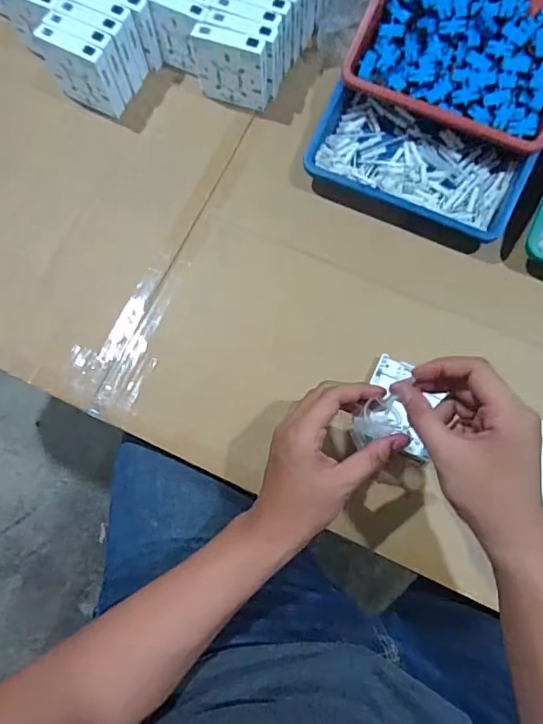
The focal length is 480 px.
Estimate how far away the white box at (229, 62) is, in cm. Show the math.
Edges: (196, 24), (262, 111)
Actual span ≈ 13.3 cm
Apparent span = √((262 - 196)² + (111 - 24)²) = 109 px
Depth = focal length · actual span / apparent span = 480 · 13.3 / 109 = 58.6 cm
